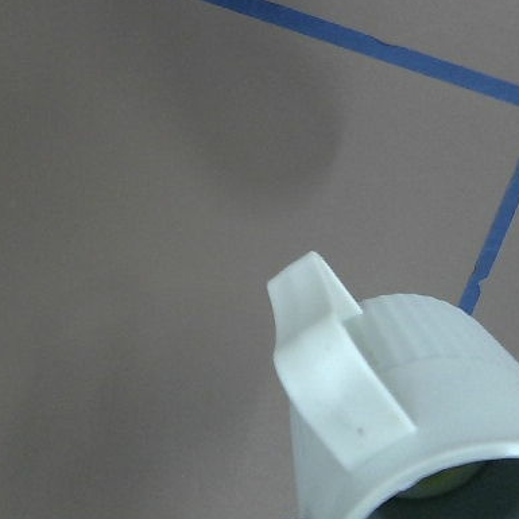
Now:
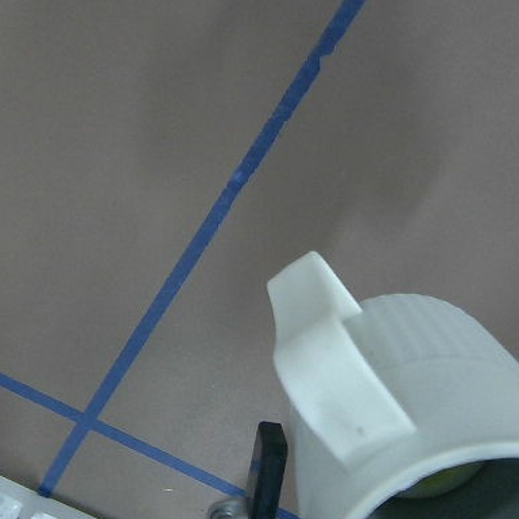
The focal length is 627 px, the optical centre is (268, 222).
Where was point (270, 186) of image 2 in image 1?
hidden
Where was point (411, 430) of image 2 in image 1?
moved
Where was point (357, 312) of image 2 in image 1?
moved
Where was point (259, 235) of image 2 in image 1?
hidden
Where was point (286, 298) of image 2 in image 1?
moved
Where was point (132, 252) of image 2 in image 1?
hidden
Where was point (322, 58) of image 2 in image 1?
[482, 282]
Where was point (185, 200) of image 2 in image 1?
hidden
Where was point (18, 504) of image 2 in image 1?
out of view
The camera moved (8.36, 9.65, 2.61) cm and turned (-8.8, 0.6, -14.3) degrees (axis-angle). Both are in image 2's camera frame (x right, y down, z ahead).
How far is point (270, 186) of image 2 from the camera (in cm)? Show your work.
Same point in image 1: hidden, so can't triangulate
Depth by eye: about 36.6 cm
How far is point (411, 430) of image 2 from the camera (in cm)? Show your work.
Same point in image 1: it moved, so can't triangulate
Depth by eye: about 14.1 cm
